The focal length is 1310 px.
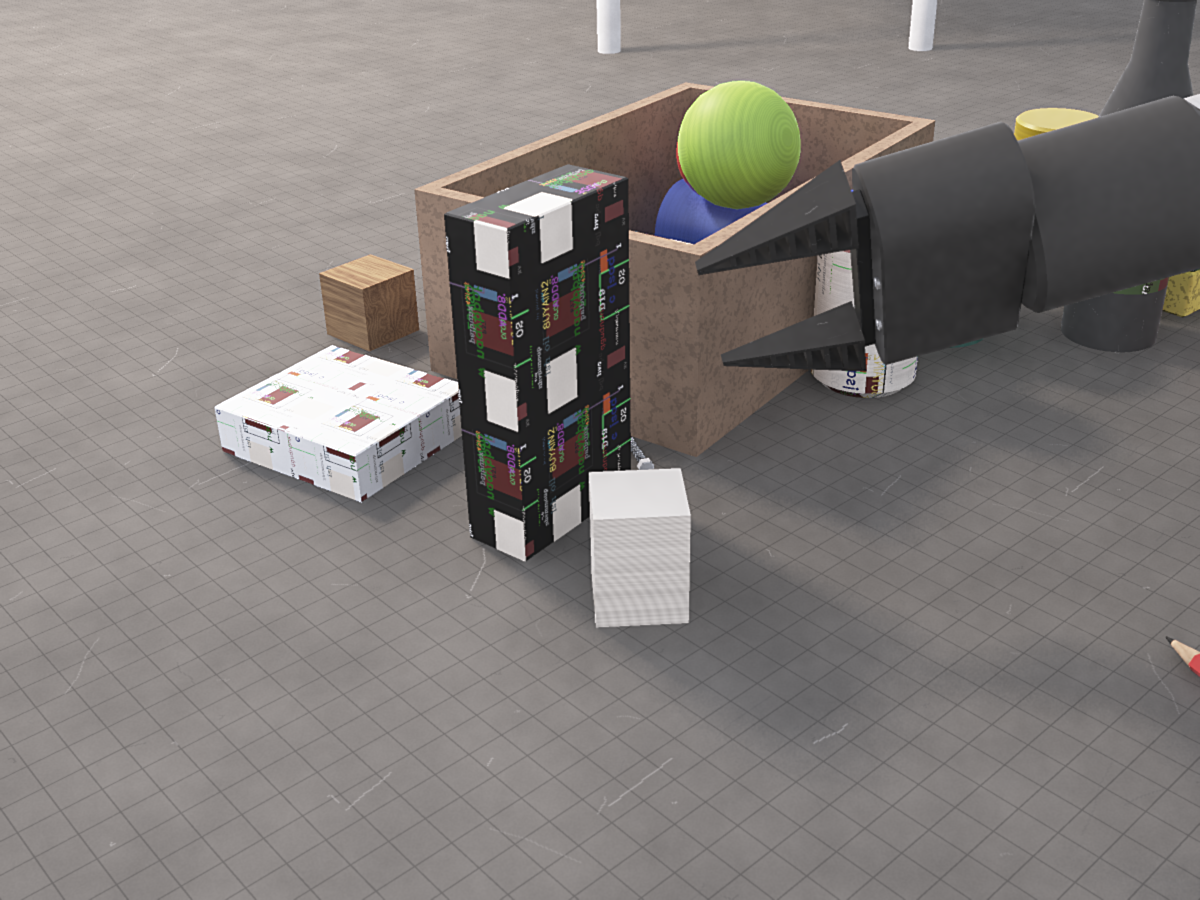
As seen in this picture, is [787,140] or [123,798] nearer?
[123,798]

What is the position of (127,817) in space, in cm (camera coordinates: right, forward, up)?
(-18.1, 50.1, -14.1)

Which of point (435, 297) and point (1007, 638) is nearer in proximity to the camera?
point (1007, 638)

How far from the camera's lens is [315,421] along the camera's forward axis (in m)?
0.72

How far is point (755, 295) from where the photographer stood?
2.421 feet

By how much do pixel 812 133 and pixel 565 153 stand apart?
0.19 metres

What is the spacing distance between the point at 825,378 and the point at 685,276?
0.492 feet

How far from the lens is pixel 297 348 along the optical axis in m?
0.87

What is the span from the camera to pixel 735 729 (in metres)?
0.54

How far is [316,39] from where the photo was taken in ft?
5.60

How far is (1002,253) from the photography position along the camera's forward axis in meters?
0.51

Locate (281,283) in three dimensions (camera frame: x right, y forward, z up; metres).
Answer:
(-0.237, 0.971, 0.124)

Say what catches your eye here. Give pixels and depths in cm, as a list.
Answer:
- cube (369,302): 85.0 cm

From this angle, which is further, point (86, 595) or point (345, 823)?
point (86, 595)

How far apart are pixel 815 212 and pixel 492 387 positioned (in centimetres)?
18.6

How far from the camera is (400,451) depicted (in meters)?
0.71

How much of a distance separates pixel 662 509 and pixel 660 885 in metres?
0.17

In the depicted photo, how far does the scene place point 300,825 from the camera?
49.5 centimetres
